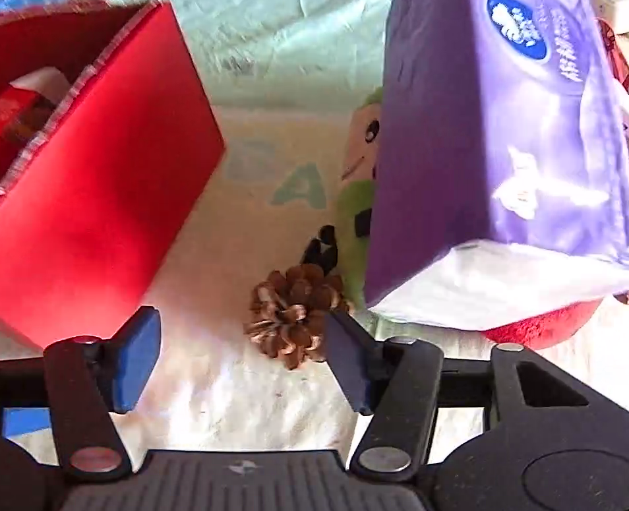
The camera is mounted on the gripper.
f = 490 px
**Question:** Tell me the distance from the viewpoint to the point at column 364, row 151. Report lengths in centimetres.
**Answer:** About 24.0 cm

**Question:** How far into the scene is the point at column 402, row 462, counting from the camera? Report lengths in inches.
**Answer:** About 2.4 in

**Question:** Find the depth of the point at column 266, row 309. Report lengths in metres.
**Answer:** About 0.246 m

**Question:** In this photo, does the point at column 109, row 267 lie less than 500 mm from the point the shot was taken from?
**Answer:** Yep

